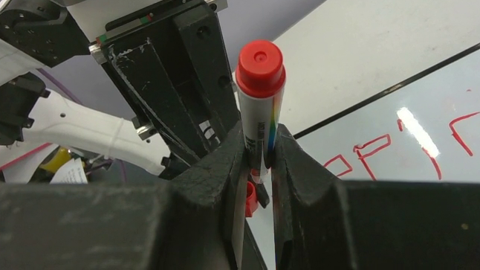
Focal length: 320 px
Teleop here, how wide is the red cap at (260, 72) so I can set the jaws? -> 1.0 cm.
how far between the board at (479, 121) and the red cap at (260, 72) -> 34.0 cm.
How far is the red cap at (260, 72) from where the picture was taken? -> 6.5 cm.
